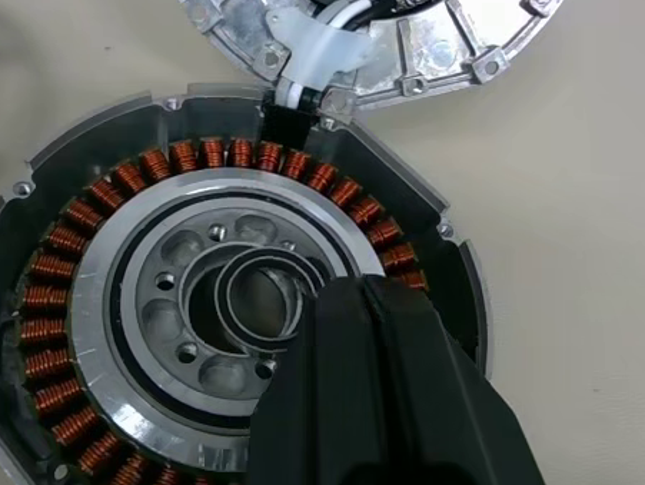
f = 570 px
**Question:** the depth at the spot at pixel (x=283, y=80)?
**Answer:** 4.5 inches.

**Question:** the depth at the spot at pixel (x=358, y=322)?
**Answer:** 3.0 inches.

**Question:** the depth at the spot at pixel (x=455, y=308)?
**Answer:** 4.3 inches.

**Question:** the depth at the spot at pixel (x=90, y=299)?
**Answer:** 3.7 inches.

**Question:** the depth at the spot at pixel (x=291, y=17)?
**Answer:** 4.4 inches.

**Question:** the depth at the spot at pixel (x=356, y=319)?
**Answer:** 3.0 inches.

